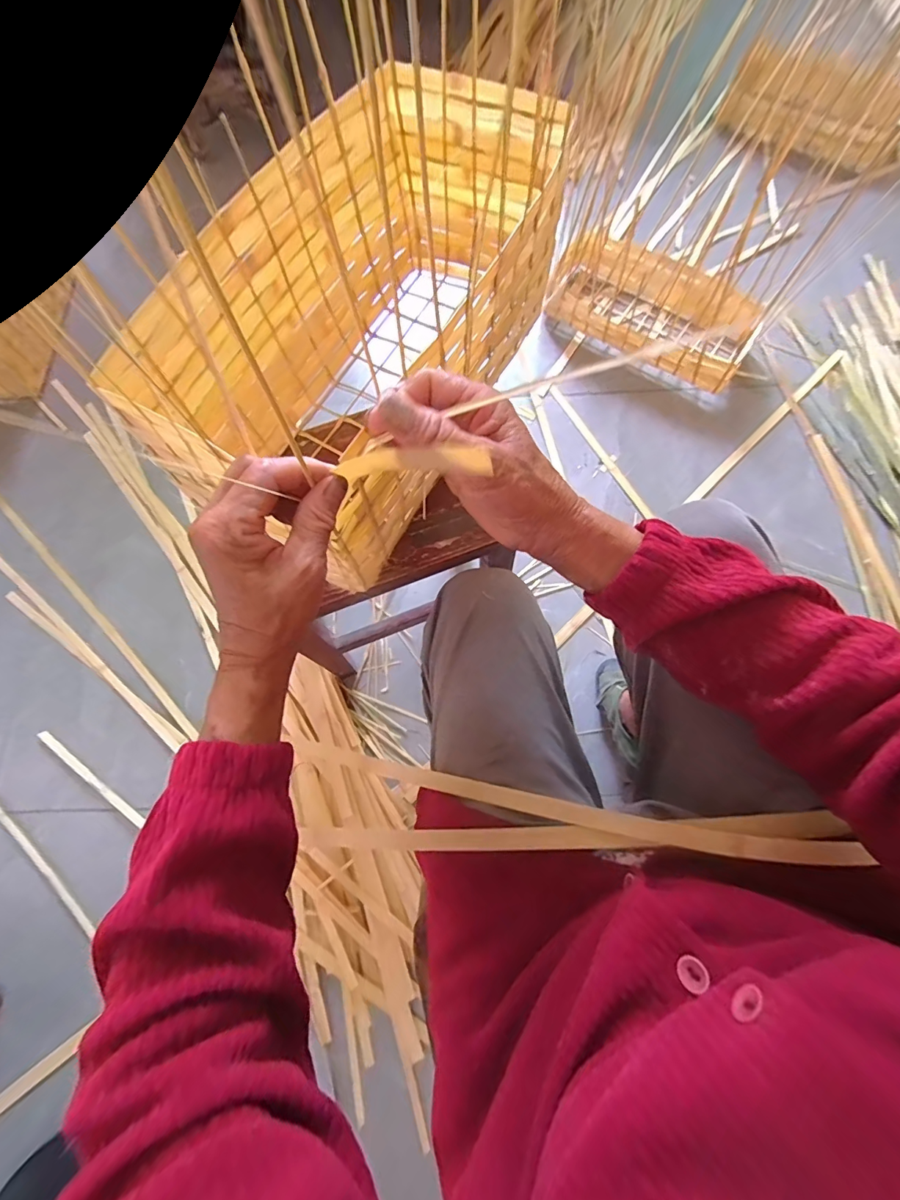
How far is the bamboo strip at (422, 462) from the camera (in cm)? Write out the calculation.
Edges: (334, 467), (490, 458)
Actual size ≈ 9.0 cm
Size in pixels = √((490 - 334)² + (467 - 458)²) = 156 px
Focal length ≈ 440 px
Distance from the camera = focal length × actual size / size in pixels = 440 × 9.0 / 156 = 25.4 cm
